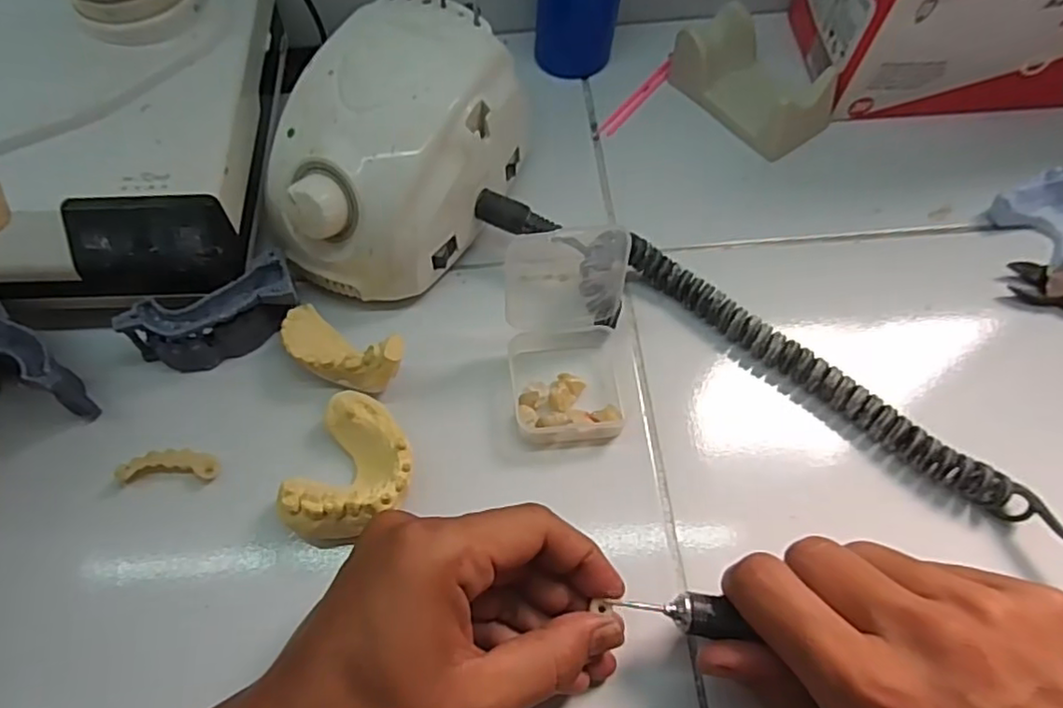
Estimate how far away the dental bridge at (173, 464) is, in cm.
31.1
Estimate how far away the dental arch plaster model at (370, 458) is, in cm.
29.5
